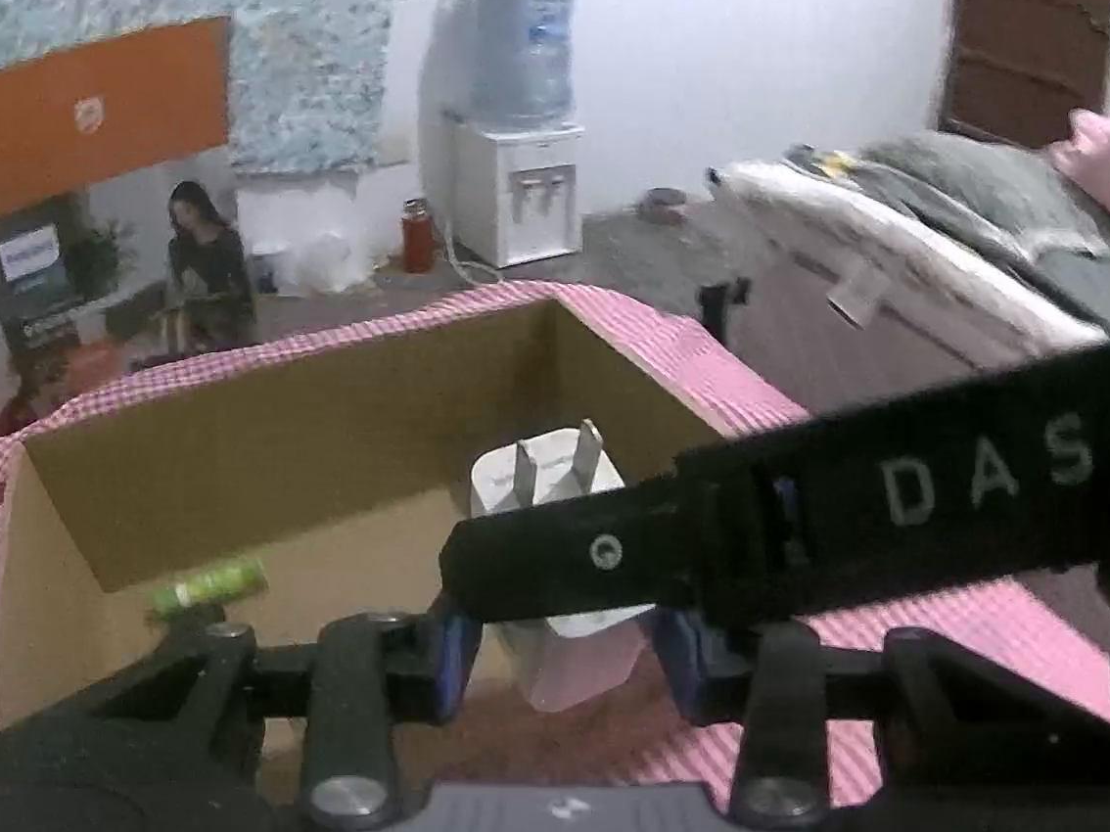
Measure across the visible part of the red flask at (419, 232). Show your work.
Actual size ≈ 19.5 cm
Edge pixels: (419, 198), (419, 274)
Size in pixels = 274 - 198 = 76 px
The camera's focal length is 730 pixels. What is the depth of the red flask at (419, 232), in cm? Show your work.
Depth = focal length · actual size / size in pixels = 730 · 19.5 / 76 = 187.3 cm
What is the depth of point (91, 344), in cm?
99.5
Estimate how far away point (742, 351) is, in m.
0.94
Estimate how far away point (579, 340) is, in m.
0.39
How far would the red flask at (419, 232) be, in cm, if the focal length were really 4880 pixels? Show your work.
Depth = focal length · actual size / size in pixels = 4880 · 19.5 / 76 = 1252.1 cm
